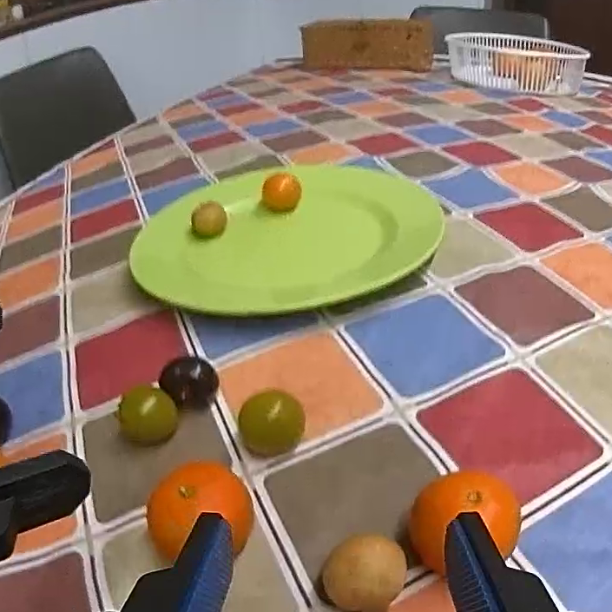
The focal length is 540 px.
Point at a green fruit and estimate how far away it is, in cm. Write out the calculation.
Position in the image: (270, 418)
Endpoints: (240, 429), (304, 416)
Size in the image = sqrt((304 - 240)**2 + (429 - 416)**2) = 65 px
Actual size ~ 2.8 cm
Depth = focal length * actual size / size in the image = 540 * 2.8 / 65 = 23.3 cm
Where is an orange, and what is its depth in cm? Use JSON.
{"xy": [458, 493], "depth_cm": 17.7}
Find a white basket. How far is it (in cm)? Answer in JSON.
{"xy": [506, 62], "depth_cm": 73.4}
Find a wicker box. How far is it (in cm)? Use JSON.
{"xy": [381, 42], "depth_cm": 87.9}
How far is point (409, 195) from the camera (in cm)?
38.8
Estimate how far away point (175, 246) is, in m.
0.370
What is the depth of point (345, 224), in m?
0.385
